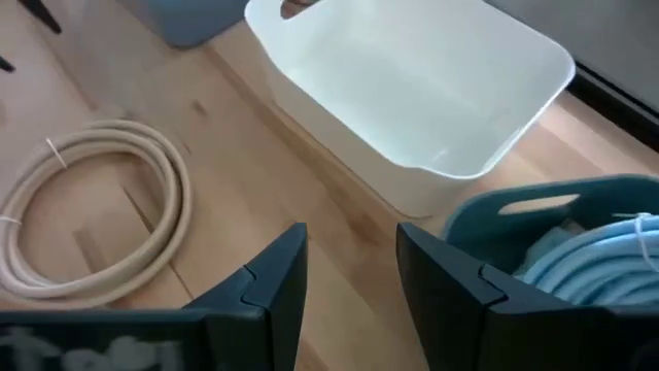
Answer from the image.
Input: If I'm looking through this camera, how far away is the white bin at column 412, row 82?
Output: around 30.7 centimetres
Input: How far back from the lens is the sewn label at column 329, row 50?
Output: I can't spot any sewn label.
